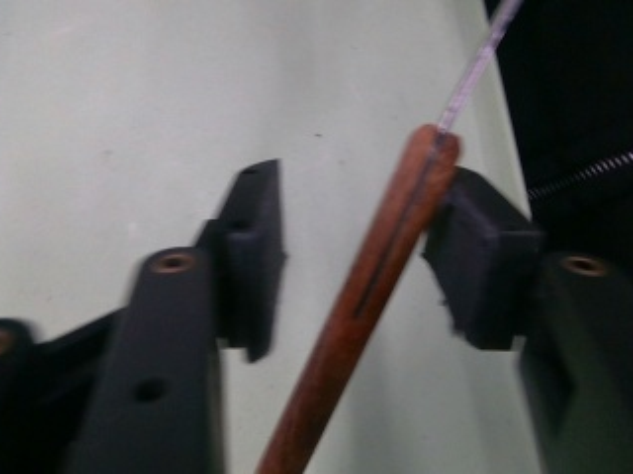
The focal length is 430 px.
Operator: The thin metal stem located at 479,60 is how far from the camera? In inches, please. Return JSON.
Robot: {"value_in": 7.4}
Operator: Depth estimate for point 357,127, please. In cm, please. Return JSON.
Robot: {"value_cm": 19.3}
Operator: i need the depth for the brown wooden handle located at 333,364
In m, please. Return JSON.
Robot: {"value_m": 0.086}
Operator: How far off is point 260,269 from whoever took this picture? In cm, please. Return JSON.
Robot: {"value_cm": 8.2}
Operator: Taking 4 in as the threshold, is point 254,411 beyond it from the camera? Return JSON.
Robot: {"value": true}
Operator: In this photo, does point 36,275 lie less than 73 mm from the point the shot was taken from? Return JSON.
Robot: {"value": false}
